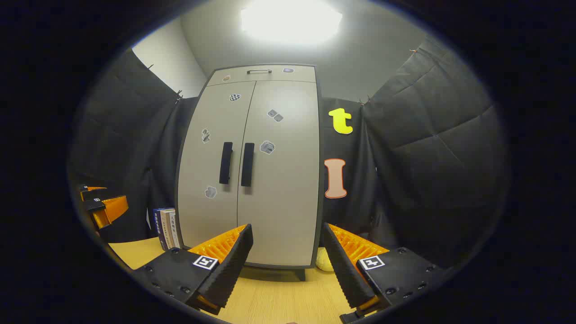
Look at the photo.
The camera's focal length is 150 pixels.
How far away from the viewer does the point at (246,157) sit? Approx. 40.8 cm.
So how far away from us is the point at (299,237) in this picture? Approx. 38.3 cm.
Along the optical axis, what's the offset from the point at (411,162) to the point at (355,161)? Approx. 44.4 cm.
Camera distance of the point at (375,255)? Approx. 7.2 cm.
If you measured from the camera, would the point at (334,72) or the point at (404,131) be closer? The point at (404,131).
Estimate how far the point at (411,162) lies from the point at (299,237) in the physical scene. Approx. 66.3 cm.
I'm wondering how far the point at (334,72) is from the point at (355,161). Approx. 160.1 cm.
